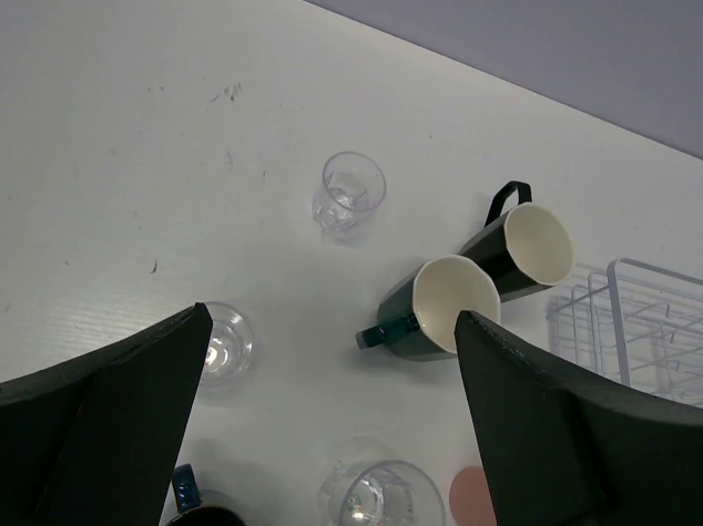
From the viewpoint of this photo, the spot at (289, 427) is 38.5 cm away.
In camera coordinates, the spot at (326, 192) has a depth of 47.4 cm.
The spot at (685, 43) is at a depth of 55.6 cm.
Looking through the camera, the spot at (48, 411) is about 7.1 cm away.
